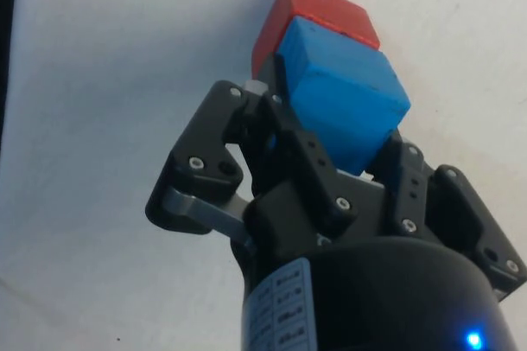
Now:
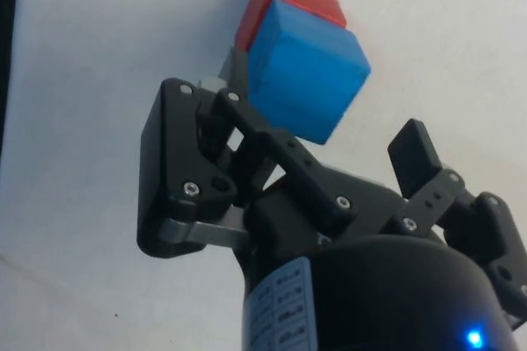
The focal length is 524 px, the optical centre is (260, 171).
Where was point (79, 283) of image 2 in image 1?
[80, 306]
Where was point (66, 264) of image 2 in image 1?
[65, 287]
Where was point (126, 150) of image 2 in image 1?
[130, 171]
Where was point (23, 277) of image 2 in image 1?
[20, 299]
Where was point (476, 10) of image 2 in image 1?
[524, 28]
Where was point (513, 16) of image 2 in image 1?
out of view
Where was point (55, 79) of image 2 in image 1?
[54, 94]
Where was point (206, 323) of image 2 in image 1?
[213, 350]
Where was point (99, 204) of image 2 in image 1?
[101, 226]
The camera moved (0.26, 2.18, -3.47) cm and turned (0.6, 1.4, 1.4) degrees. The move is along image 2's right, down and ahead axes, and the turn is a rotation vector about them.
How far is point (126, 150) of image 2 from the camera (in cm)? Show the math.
In image 1: (130, 171)
Lens distortion: small
Without the rotation = (130, 171) rotated by (-0.6, -1.4, -1.4) degrees = (116, 180)
Parallax in y = 180 − 150 = 30 px
Pixels from centre = 180 − 171 = 9 px
Depth = (focal length × move down − pixels from centre × move ahead) ÷ parallax = (524 × 2.18 − 9 × (-3.47)) ÷ 30 = (1142.32 − (-31.23)) ÷ 30 = 1173.55 ÷ 30 = 39.1 cm
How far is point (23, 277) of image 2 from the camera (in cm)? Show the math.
In image 1: (20, 299)
Lens distortion: small
Without the rotation = (20, 299) rotated by (-0.6, -1.4, -1.4) degrees = (7, 312)
Parallax in y = 312 − 277 = 35 px
Pixels from centre = 312 − 171 = 141 px
Depth = (focal length × move down − pixels from centre × move ahead) ÷ parallax = (524 × 2.18 − 141 × (-3.47)) ÷ 35 = (1142.32 − (-489.27)) ÷ 35 = 1631.59 ÷ 35 = 46.6 cm
